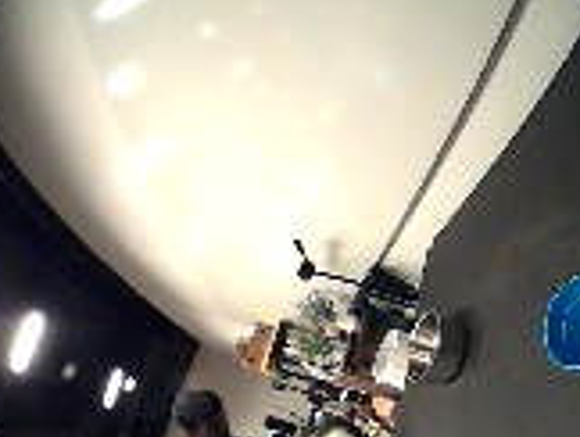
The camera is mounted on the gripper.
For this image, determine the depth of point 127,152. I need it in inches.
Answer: About 50 inches
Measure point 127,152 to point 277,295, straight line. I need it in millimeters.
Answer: About 1396 millimeters
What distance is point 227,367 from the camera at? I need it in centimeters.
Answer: About 526 centimeters
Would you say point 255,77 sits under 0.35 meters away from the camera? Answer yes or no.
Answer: No
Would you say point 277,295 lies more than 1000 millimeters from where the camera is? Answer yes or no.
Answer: Yes
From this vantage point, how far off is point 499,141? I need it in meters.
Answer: About 0.66 meters
